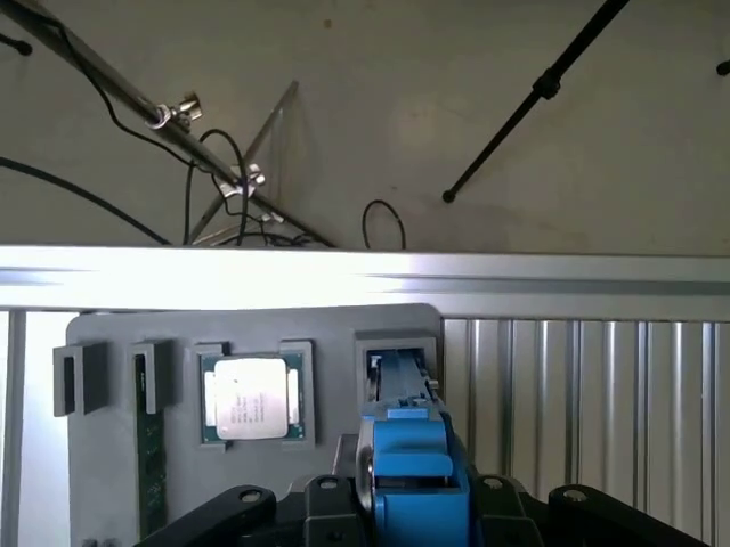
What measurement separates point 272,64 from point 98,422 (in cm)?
104.9

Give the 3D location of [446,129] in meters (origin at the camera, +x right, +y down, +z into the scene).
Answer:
(0.202, -0.367, 1.098)

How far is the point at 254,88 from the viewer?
109.2cm

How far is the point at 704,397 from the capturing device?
10.19 inches

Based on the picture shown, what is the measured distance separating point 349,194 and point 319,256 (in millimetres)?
851

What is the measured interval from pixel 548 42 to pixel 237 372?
3.983 feet

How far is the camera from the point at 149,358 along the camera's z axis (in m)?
0.223

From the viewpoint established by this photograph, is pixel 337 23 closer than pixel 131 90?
No

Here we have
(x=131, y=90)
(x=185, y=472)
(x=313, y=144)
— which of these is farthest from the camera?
(x=313, y=144)

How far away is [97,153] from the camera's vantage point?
3.538 ft

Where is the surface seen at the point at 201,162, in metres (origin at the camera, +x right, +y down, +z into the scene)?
(-0.202, -0.145, 0.556)

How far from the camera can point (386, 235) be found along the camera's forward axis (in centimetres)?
108.2

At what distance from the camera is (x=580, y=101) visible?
1110 millimetres

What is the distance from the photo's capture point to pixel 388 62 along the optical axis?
3.618 feet

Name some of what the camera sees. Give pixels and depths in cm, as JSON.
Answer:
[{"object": "square processor chip", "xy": [251, 399], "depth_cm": 23.3}, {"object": "memory stick", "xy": [149, 451], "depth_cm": 23.4}]

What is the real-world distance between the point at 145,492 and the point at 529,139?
43.82 inches

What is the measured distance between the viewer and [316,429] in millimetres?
245

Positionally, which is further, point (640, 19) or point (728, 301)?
point (640, 19)
